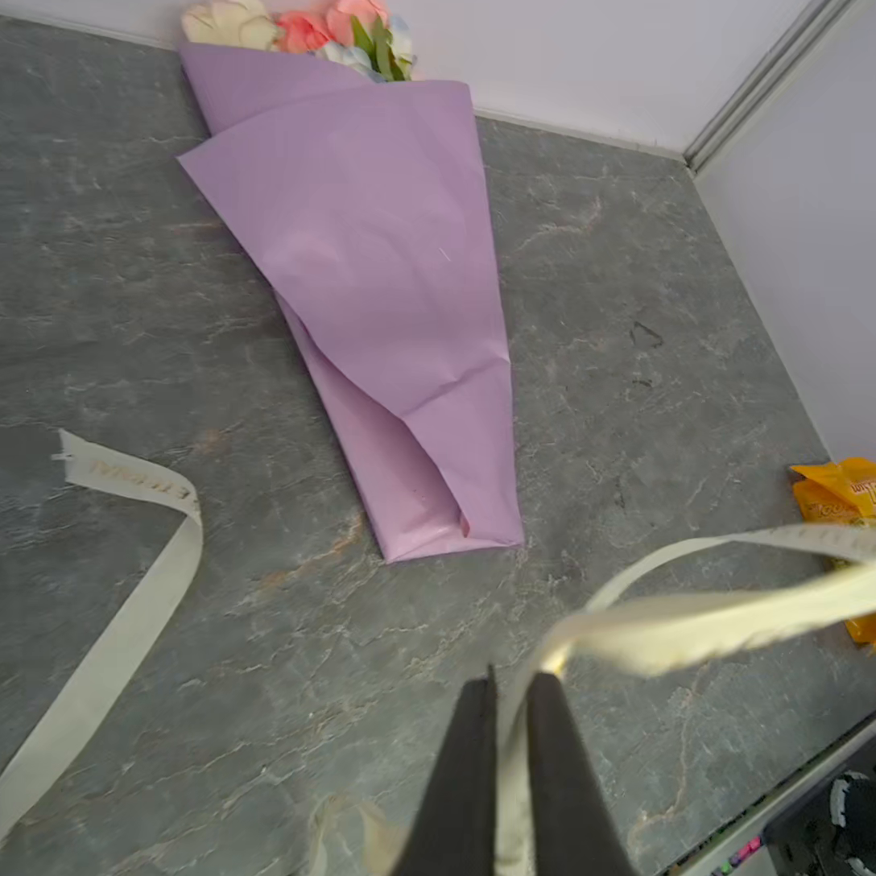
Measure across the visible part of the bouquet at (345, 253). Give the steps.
Actual span ≈ 48.2 cm
Edge pixels: (307, 10), (393, 561)
Span in pixels = √((393 − 307)² + (561 − 10)²) = 558 px
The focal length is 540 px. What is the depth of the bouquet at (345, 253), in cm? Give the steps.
Distance from the camera = focal length × actual span ÷ span in pixels = 540 × 48.2 ÷ 558 = 46.6 cm
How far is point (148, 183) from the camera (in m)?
0.430
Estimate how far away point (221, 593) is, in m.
0.336
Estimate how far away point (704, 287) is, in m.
0.713
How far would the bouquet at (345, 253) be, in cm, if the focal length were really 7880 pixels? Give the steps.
Distance from the camera = focal length × actual span ÷ span in pixels = 7880 × 48.2 ÷ 558 = 680.7 cm
